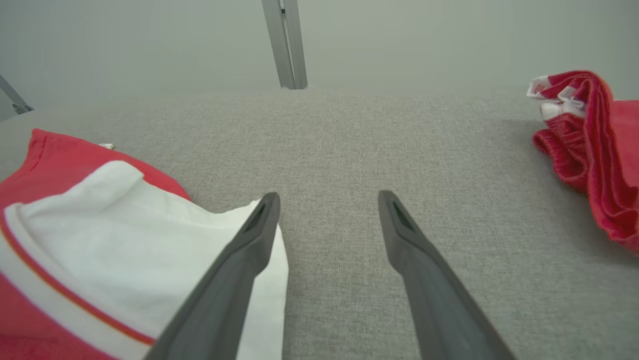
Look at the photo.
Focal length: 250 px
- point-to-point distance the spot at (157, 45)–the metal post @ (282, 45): 0.336 m
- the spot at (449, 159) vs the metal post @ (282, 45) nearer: the spot at (449, 159)
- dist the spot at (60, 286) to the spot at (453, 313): 0.146 m
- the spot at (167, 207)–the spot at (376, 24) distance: 0.553 m
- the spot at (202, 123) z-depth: 0.296 m
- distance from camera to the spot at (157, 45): 0.623 m
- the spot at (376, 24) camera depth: 0.522 m
